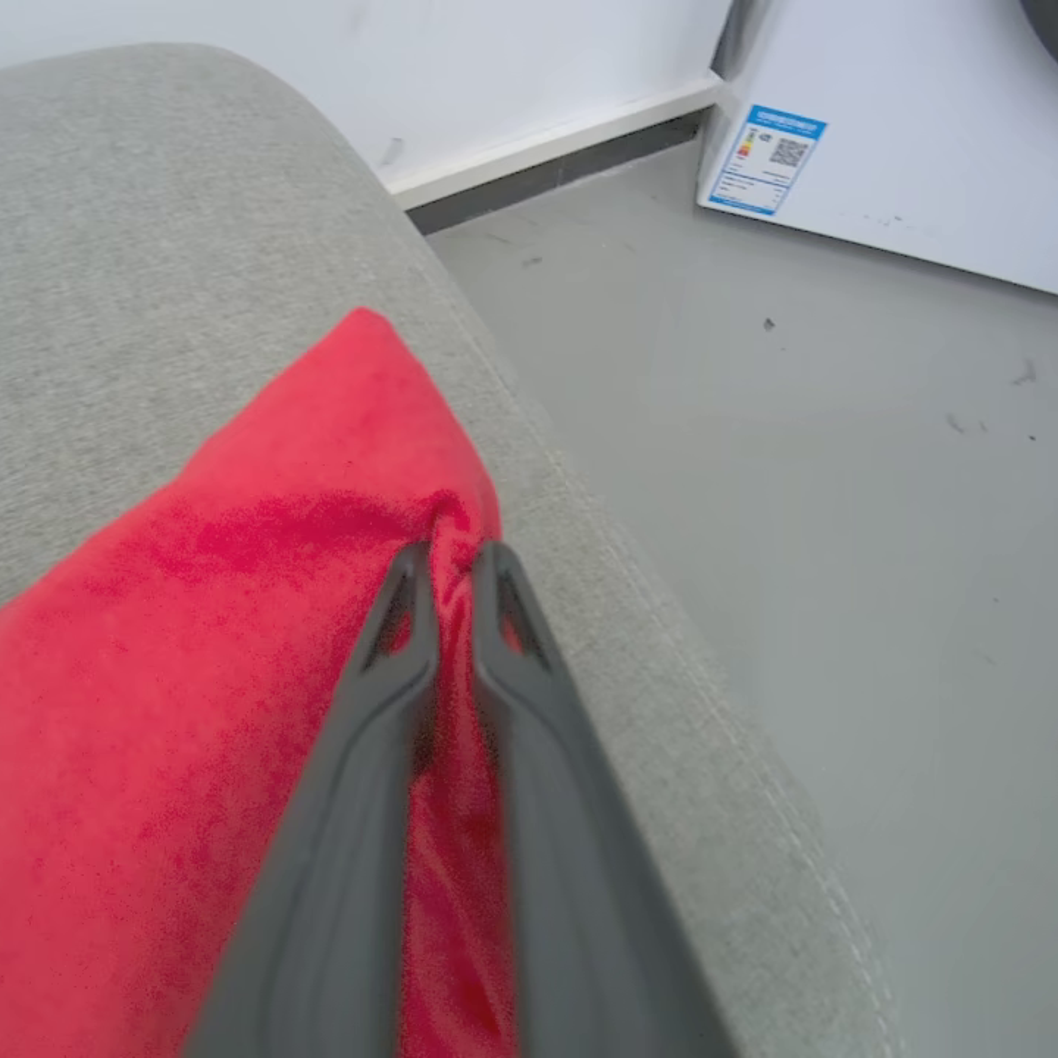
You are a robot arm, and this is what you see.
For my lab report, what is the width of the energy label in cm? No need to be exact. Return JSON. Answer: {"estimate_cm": 8}
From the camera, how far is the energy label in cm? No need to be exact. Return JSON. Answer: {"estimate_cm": 74}
